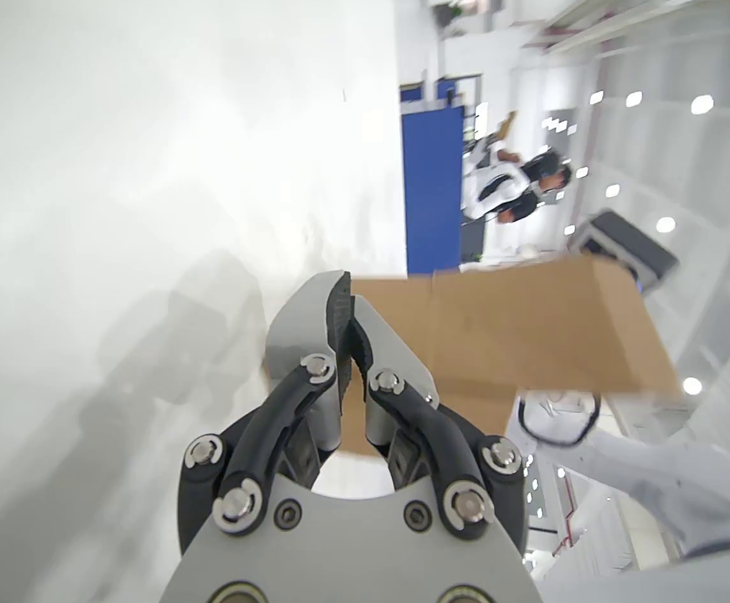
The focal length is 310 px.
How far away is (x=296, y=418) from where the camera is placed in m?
0.082

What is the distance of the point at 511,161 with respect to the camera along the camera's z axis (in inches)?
84.47

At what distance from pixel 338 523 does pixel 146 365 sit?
0.073 m

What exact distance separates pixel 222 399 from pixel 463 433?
9.5cm

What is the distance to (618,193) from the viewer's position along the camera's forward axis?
5.492m

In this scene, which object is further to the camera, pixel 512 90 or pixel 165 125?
pixel 512 90

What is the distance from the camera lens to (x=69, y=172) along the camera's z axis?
0.066 m

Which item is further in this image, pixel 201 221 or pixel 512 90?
pixel 512 90

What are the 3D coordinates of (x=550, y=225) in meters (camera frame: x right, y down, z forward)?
(3.901, -1.597, 6.501)

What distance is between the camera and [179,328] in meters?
0.101

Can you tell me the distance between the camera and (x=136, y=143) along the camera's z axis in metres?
0.083

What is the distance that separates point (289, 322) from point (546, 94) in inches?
310.97

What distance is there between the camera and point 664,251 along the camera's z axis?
0.691 ft

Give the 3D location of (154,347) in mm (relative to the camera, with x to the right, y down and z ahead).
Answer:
(-66, 14, 91)

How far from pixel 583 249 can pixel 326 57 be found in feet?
0.800

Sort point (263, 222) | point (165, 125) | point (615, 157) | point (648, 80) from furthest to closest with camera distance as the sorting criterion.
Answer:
1. point (615, 157)
2. point (648, 80)
3. point (263, 222)
4. point (165, 125)

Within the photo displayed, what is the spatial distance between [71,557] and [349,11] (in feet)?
1.267

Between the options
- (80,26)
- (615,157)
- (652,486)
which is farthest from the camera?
(615,157)

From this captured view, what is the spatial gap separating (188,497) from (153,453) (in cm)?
4.2

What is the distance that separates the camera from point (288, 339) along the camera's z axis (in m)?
0.111

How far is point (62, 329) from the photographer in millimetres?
66

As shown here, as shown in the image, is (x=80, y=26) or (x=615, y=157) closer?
(x=80, y=26)

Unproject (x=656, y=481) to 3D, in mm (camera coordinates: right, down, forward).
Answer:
(444, 273, 441)
